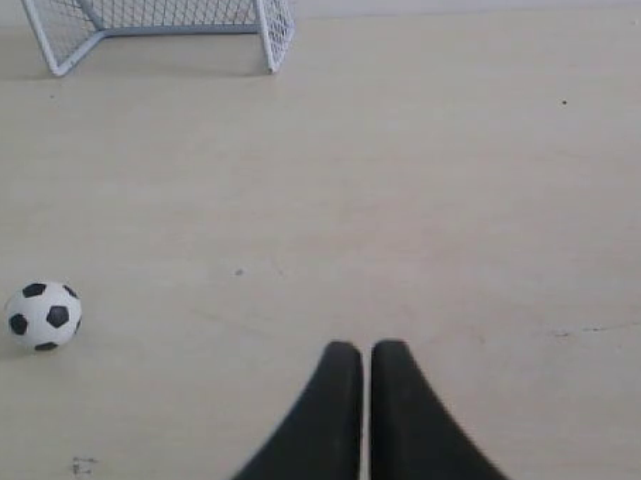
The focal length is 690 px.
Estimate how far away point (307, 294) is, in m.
0.375
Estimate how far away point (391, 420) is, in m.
0.089
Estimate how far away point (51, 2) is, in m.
0.636
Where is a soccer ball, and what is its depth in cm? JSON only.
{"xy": [41, 311], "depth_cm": 33.4}
